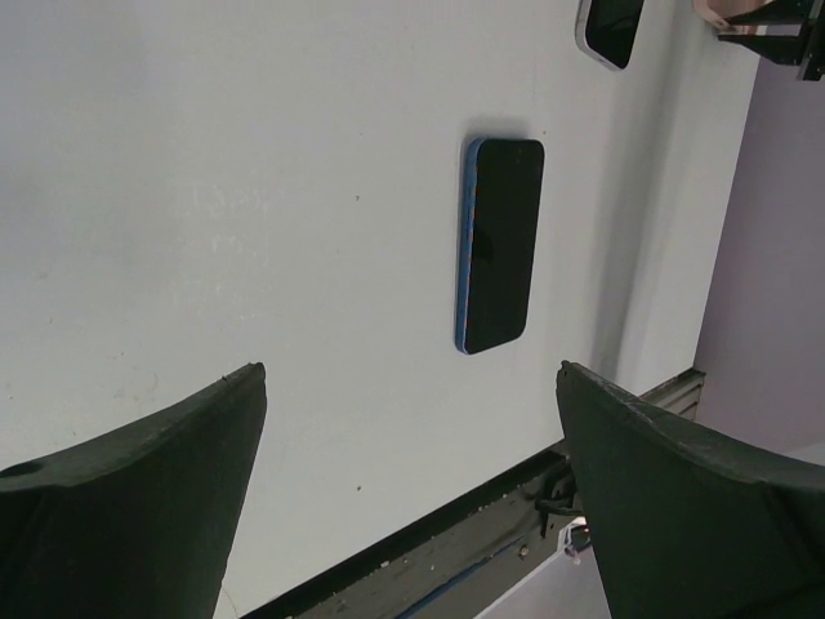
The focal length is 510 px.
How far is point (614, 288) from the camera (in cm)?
48.8
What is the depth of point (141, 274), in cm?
20.8
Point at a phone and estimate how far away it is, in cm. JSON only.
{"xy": [503, 168], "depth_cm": 32.8}
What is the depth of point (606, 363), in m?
0.518
